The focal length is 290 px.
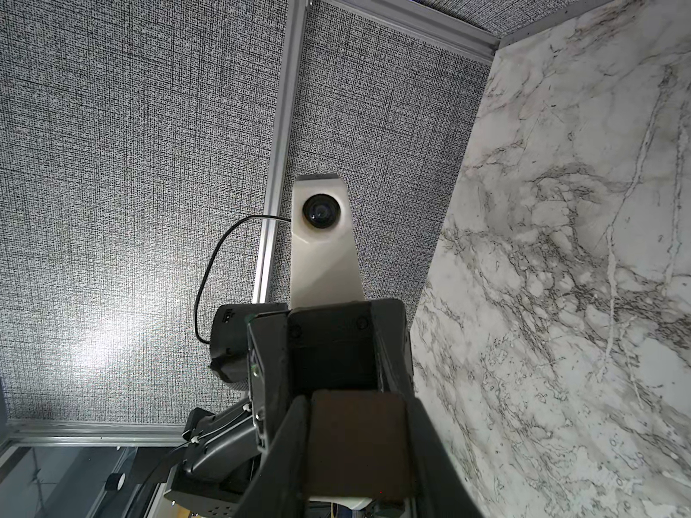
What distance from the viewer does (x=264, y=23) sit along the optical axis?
1.766 feet

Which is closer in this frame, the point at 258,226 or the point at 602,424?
the point at 602,424

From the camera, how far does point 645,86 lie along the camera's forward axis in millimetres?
280

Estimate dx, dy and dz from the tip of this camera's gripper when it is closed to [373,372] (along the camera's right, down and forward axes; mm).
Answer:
(13, 17, 82)

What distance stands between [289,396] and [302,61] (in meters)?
0.622

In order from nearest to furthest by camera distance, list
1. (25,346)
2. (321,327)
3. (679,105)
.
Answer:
(321,327)
(679,105)
(25,346)

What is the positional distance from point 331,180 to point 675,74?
364 millimetres

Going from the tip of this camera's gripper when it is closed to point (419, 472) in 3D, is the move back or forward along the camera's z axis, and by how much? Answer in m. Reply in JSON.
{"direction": "back", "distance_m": 0.030}

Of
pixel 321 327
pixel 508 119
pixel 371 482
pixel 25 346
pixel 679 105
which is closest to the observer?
pixel 371 482

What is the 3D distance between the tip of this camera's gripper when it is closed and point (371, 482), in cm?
2.2

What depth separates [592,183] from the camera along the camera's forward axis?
325mm

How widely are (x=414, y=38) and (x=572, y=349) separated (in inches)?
23.65

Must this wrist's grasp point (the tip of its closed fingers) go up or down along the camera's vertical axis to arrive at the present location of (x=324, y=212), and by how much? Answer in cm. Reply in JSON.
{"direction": "up", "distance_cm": 7.3}

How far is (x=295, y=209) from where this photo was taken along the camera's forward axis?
6.45 inches

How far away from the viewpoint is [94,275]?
661mm

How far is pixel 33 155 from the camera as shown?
1.859 feet

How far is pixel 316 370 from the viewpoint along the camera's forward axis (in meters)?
0.176

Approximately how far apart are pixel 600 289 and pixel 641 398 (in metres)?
0.101

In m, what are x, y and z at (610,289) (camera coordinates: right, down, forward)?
(0.283, 0.030, 0.295)

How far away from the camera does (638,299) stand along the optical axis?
26.8 cm

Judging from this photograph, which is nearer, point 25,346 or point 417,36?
point 417,36

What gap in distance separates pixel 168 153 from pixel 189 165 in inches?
1.66

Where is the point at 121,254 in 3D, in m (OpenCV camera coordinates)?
(-0.482, -0.010, 0.653)

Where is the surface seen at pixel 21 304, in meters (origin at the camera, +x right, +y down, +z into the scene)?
(-0.693, 0.090, 0.663)

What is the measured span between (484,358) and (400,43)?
1.951ft

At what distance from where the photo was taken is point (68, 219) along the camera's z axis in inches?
24.17

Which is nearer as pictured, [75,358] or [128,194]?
[128,194]
